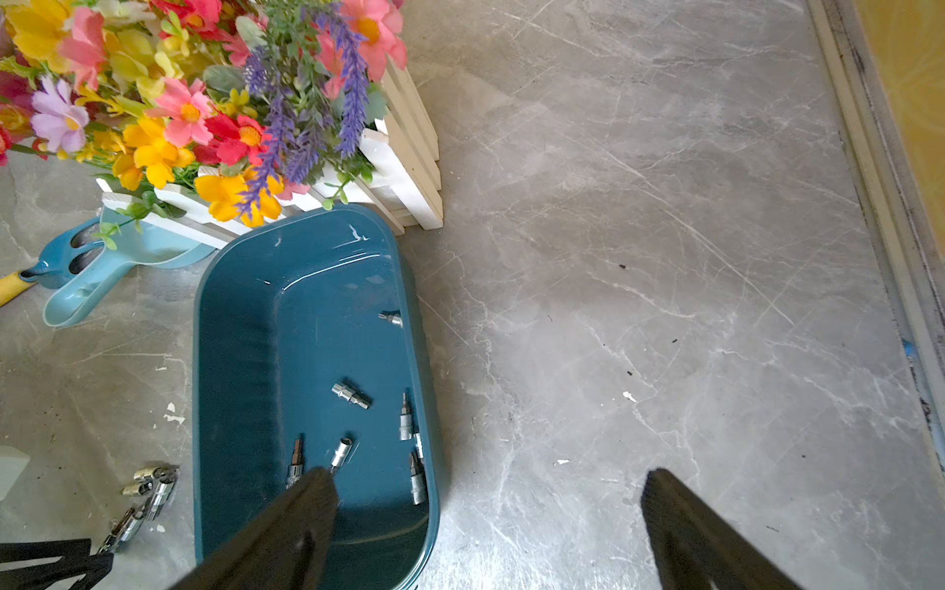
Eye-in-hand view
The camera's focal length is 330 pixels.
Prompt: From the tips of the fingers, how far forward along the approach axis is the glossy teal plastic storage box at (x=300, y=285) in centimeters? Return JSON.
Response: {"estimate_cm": 22.0}

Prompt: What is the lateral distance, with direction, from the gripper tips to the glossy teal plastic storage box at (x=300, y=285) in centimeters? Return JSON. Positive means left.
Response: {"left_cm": 17.5}

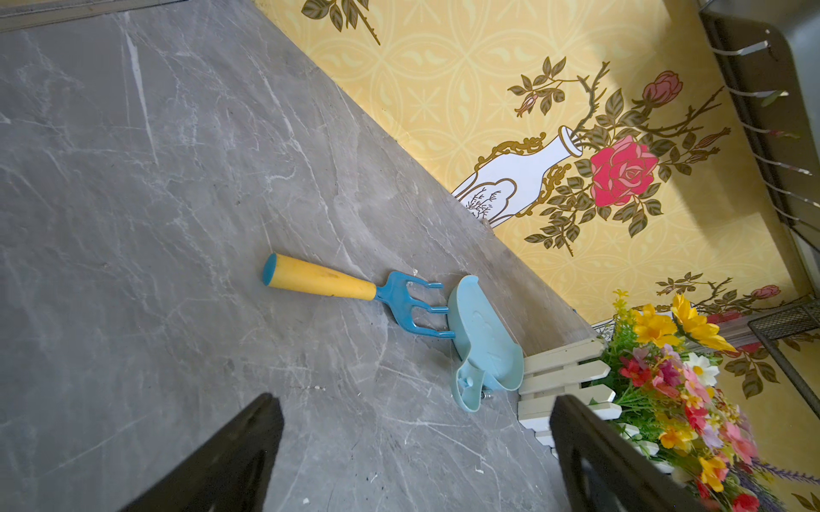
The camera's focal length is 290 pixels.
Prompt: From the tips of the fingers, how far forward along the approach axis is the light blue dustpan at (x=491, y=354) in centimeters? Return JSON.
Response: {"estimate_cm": 22.8}

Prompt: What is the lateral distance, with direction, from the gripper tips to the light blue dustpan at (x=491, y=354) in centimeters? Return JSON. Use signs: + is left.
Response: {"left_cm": -10.9}

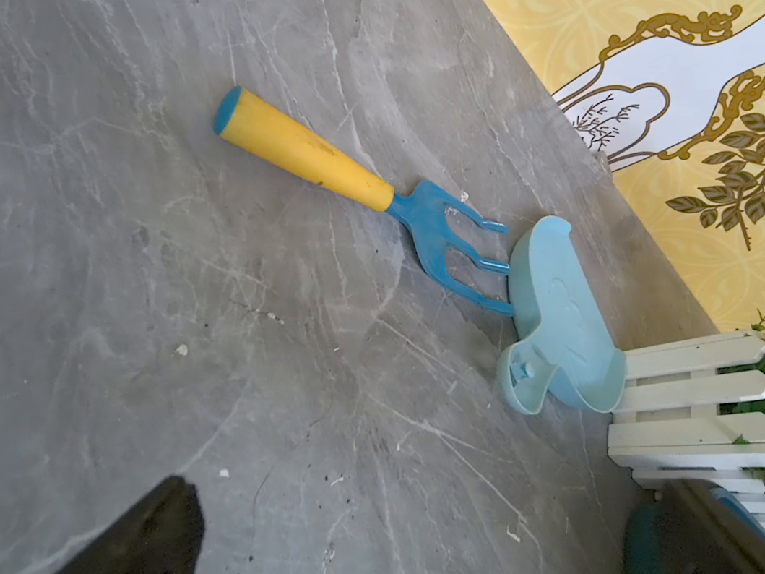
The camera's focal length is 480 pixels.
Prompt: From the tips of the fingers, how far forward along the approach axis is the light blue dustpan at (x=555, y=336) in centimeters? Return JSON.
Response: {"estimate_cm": 24.6}

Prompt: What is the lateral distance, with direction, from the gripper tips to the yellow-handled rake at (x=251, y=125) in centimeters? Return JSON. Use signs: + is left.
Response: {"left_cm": 8.1}

